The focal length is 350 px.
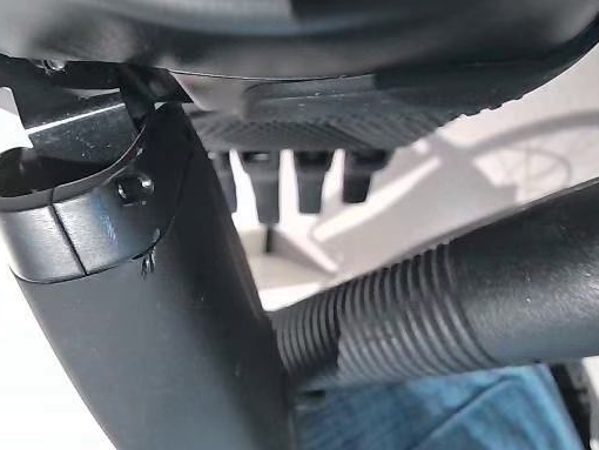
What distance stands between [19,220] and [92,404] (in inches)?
1.43

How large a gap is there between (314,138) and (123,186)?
0.172 ft

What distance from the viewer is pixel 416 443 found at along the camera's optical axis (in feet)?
0.819

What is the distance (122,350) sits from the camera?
5.8 centimetres

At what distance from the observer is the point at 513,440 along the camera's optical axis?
308mm

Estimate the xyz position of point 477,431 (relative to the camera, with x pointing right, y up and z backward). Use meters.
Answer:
(0.145, -0.169, -0.289)

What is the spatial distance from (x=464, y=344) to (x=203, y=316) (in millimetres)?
88

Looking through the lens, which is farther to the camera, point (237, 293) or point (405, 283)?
point (405, 283)

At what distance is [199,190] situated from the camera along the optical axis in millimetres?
64

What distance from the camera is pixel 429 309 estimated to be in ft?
0.384

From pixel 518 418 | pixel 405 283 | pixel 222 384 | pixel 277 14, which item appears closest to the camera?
pixel 277 14

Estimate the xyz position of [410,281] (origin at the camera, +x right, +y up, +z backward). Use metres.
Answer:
(0.038, -0.020, -0.124)

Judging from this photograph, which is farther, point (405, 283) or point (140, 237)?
point (405, 283)

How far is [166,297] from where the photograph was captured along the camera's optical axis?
0.058 m

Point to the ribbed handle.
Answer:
(480,293)

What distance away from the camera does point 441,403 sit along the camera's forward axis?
11.21 inches

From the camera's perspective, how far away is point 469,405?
30.0cm

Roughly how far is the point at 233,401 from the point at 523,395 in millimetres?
384
